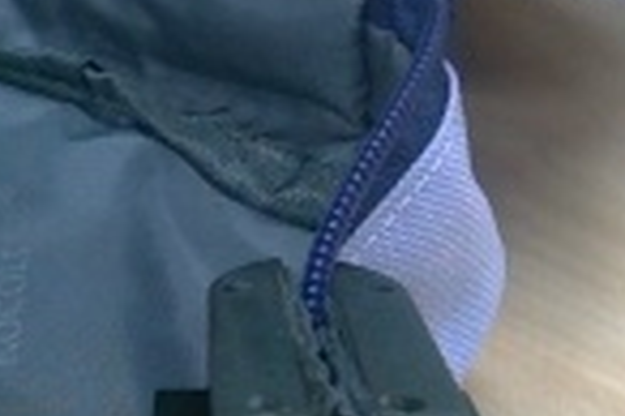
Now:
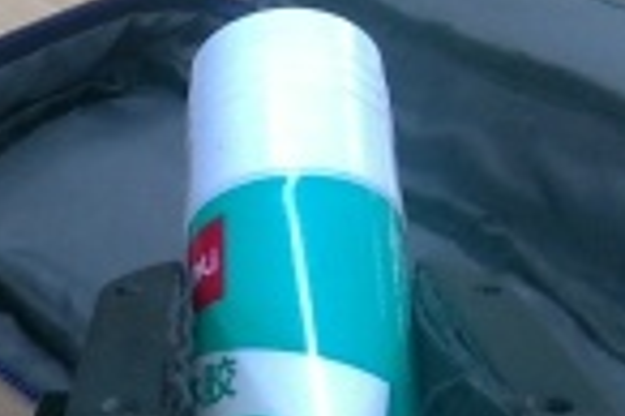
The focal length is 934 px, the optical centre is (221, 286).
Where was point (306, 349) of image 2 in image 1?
out of view
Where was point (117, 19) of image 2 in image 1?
out of view
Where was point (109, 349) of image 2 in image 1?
on the gripper
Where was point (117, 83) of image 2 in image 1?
out of view
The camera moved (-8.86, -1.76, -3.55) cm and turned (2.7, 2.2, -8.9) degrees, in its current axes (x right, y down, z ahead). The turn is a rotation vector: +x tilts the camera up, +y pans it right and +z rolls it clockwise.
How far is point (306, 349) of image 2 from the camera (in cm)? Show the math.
Match in image 1: out of view, so can't triangulate
Depth ≈ 8.9 cm
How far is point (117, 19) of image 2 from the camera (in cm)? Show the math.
Match in image 1: out of view, so can't triangulate
Depth ≈ 25.6 cm
